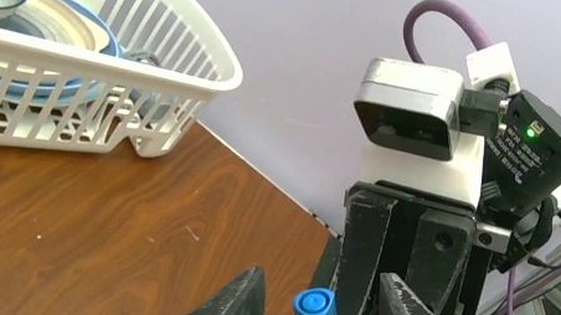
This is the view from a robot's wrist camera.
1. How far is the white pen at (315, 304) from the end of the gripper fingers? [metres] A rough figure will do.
Roughly 0.01 m.
